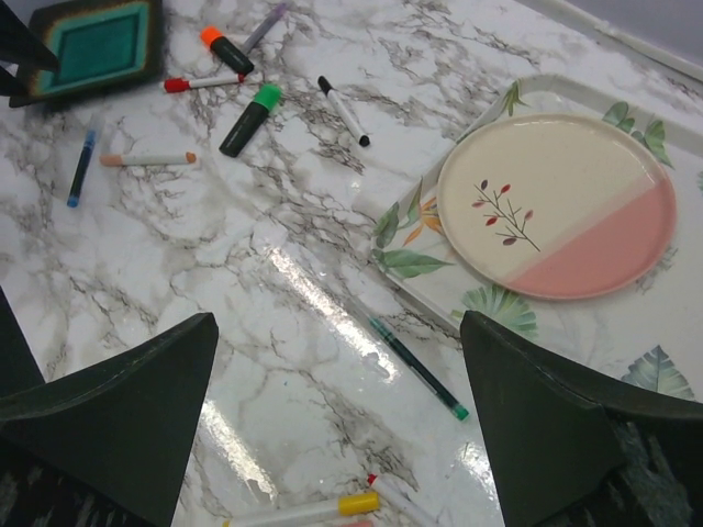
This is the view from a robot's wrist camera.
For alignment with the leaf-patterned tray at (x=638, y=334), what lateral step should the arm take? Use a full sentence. The off-center distance of the leaf-patterned tray from the gripper centerline is 241 millimetres right.
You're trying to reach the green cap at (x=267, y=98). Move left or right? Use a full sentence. Aligning the TCP with the green cap at (x=267, y=98) requires a shift to the left.
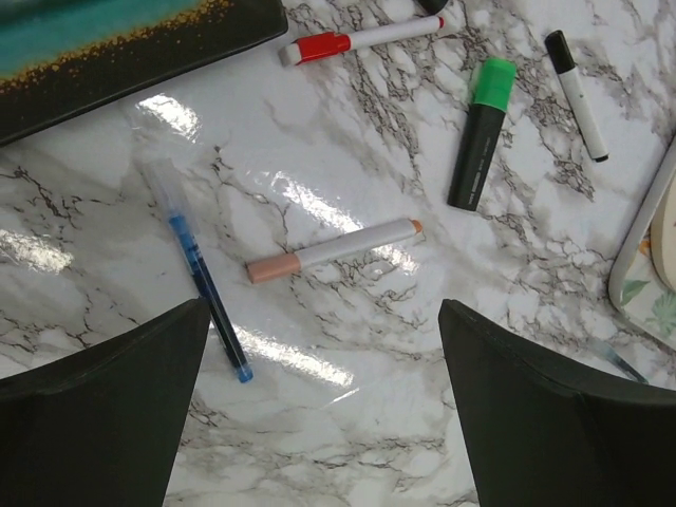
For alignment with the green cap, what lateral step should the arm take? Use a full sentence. The off-center distance of the green cap from the gripper centerline is 116 millimetres right.
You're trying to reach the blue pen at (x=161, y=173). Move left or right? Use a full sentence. Aligning the TCP with the blue pen at (x=161, y=173) requires a shift to the left.
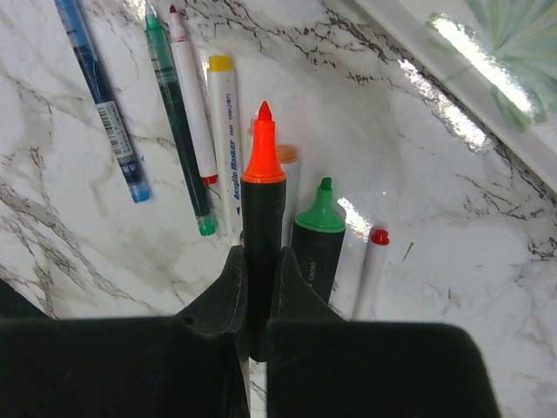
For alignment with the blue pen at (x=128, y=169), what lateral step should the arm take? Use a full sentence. The off-center distance of the blue pen at (x=128, y=169) from the gripper centerline is 80 millimetres left.
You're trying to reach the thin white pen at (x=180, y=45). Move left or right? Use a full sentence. Aligning the TCP with the thin white pen at (x=180, y=45) requires a shift to the left.
